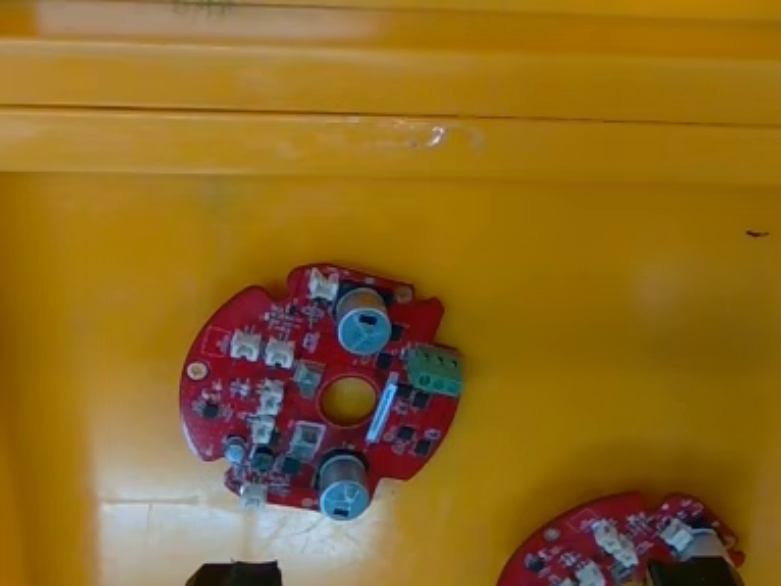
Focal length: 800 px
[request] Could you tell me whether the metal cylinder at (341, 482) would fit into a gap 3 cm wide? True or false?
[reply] True.
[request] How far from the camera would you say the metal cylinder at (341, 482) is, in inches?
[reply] 10.3 in.
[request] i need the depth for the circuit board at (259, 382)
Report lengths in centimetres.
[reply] 25.8 cm.
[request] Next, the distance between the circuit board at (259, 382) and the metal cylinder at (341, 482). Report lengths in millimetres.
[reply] 43 mm.
